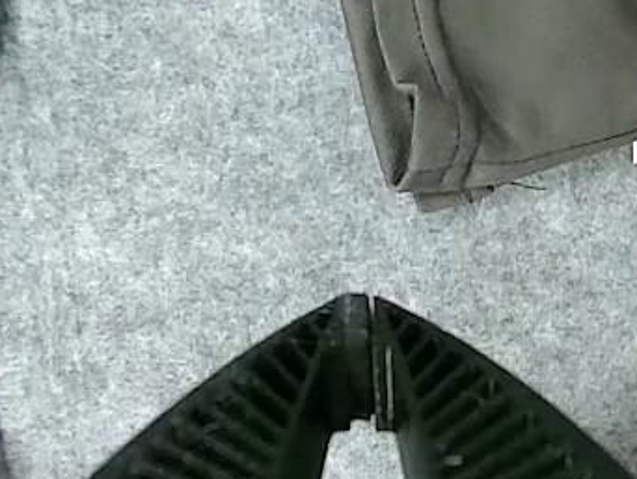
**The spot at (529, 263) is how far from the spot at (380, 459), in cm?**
6.9 cm

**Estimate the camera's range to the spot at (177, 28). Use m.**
0.224 m

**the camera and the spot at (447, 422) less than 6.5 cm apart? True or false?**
false

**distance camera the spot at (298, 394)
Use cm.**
11.2 cm

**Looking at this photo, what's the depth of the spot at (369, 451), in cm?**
24.1 cm

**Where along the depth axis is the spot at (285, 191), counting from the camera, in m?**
0.230 m

